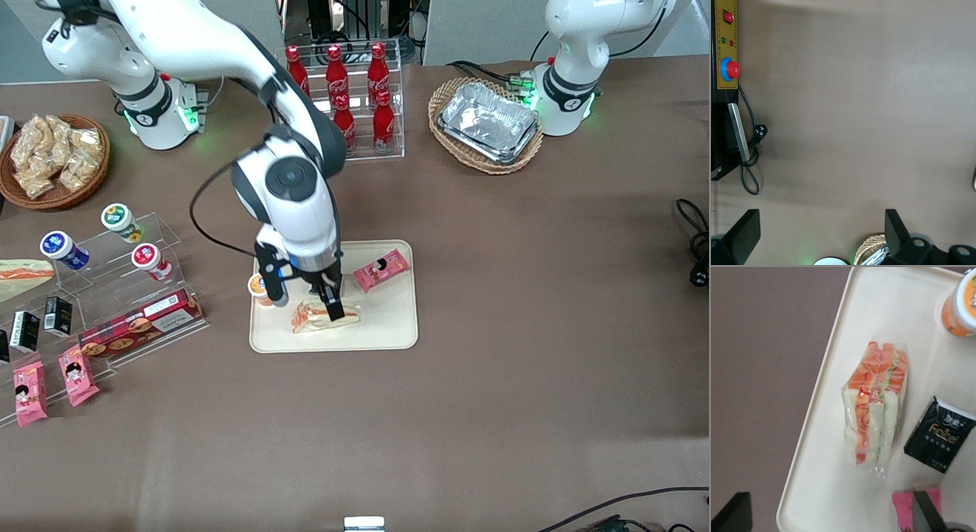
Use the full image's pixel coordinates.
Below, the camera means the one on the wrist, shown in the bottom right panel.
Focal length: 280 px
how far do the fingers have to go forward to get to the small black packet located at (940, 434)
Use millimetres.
147 millimetres.
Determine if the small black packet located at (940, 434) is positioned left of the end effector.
No.
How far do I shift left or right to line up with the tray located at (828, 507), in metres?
Left 0.022 metres.
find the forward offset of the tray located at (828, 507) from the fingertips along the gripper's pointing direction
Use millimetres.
195 millimetres.
